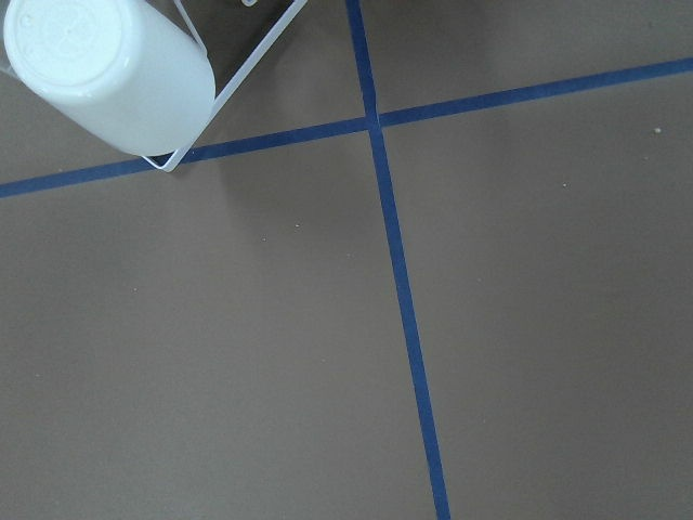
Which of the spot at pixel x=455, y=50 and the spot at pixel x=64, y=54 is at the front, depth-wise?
The spot at pixel x=64, y=54.

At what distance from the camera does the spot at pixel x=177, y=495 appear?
375 millimetres.

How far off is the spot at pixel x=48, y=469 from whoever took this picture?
377 millimetres.

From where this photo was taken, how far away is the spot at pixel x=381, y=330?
368 millimetres.

